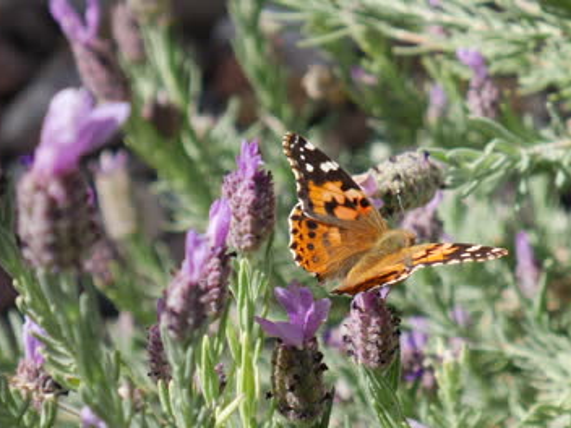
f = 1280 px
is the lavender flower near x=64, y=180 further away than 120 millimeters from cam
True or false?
True.
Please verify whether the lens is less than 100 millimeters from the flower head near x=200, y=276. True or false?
False.
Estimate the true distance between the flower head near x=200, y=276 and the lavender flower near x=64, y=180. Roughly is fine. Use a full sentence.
Taking depth into account, the flower head near x=200, y=276 and the lavender flower near x=64, y=180 are 40 millimeters apart.
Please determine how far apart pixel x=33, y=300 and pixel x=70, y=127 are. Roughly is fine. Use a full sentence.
Pixel x=70, y=127 lies at a distance from pixel x=33, y=300 of about 42 millimeters.
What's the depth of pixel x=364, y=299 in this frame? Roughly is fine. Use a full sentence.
The distance between the lens and pixel x=364, y=299 is 282 millimeters.
